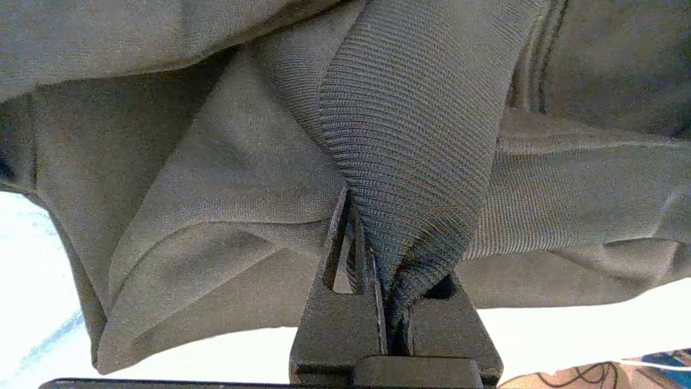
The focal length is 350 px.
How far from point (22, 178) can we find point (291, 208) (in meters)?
0.128

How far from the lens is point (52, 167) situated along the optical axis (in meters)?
0.155

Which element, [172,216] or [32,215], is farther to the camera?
[32,215]

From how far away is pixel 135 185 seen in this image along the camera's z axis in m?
0.165

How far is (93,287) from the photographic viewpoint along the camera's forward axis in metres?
0.169

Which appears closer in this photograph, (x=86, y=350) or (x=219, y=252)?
(x=219, y=252)

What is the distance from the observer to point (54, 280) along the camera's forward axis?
18.9 centimetres

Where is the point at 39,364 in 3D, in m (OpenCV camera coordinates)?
(-0.174, 0.093, 0.196)

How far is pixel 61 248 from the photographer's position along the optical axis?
18.7 centimetres

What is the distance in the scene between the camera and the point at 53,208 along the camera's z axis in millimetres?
161

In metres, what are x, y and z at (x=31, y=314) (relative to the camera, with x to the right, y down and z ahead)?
(-0.172, 0.063, 0.189)

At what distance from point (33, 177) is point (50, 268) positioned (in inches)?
2.29

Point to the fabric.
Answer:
(410, 134)

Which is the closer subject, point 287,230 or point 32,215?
point 287,230

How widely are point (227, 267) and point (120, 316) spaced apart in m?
0.051

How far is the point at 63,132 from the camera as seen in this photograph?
15.2 centimetres

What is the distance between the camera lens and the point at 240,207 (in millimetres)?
132

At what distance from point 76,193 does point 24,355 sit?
0.363 ft
